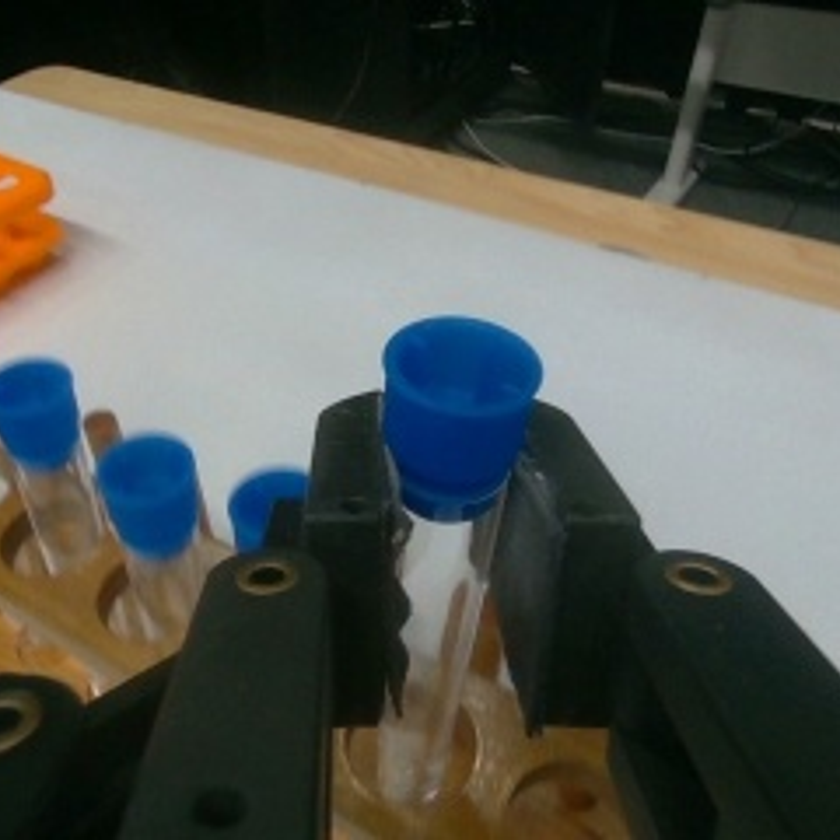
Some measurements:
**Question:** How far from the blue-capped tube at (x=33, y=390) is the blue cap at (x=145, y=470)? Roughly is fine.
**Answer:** Approximately 0.04 metres

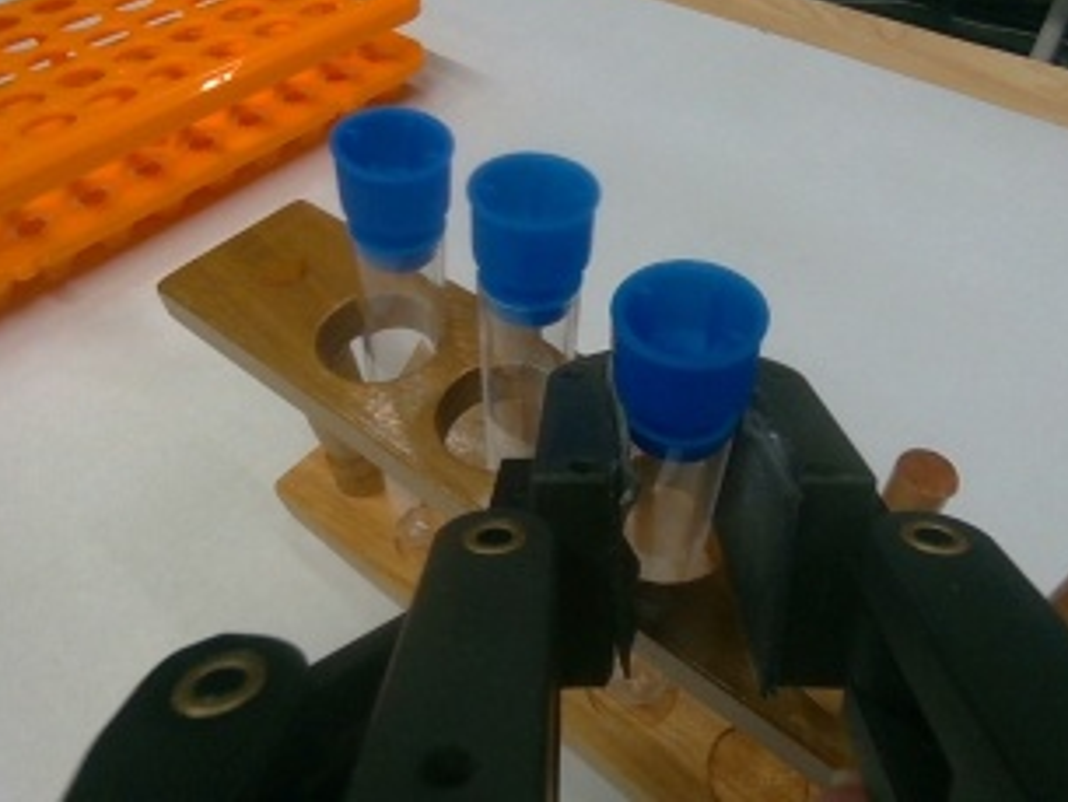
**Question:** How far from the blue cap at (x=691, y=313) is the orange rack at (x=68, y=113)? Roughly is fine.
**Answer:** Approximately 0.27 metres

